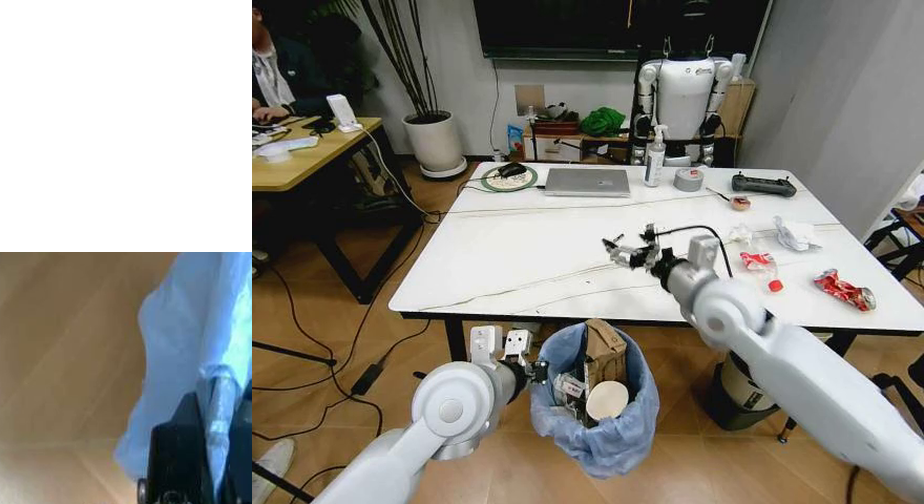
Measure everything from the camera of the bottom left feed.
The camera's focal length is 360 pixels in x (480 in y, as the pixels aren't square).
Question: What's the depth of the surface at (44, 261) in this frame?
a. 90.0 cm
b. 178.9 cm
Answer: a

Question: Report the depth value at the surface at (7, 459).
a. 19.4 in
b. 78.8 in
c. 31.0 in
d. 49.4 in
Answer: c

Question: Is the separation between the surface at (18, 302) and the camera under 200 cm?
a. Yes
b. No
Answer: a

